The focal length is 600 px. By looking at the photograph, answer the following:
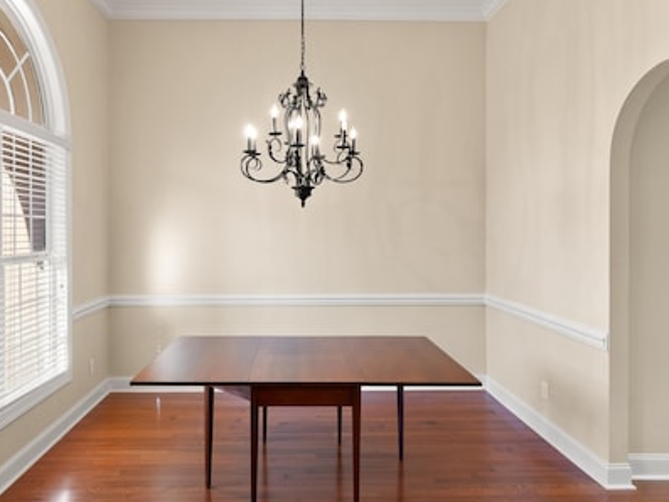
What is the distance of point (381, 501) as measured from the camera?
295cm

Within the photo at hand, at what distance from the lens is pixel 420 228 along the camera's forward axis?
4922mm

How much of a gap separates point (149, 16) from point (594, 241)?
3654 mm

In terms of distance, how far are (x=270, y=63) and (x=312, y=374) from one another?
2.94 meters

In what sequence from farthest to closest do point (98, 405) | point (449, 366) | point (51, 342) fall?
point (98, 405) > point (51, 342) > point (449, 366)

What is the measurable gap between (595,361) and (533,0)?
7.71ft

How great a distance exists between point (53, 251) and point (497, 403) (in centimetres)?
334

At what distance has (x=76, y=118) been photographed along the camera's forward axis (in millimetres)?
4026

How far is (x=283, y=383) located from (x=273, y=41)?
3138 millimetres

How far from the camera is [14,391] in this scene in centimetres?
321

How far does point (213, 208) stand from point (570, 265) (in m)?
2.68

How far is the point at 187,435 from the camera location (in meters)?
3.82

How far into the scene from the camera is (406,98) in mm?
4874

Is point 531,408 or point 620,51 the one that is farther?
point 531,408

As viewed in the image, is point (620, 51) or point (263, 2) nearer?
point (620, 51)

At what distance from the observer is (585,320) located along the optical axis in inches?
133

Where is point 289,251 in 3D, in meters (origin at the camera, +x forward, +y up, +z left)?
(4.85, -0.01, 0.37)

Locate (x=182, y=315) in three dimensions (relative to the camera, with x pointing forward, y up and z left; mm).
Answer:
(4815, -522, 1228)

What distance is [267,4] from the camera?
4622 millimetres

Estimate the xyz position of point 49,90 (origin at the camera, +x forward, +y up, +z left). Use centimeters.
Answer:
(372, 102, 181)

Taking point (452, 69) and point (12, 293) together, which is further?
point (452, 69)

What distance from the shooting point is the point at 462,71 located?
16.1 ft

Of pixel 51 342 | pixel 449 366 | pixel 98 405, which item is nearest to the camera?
pixel 449 366
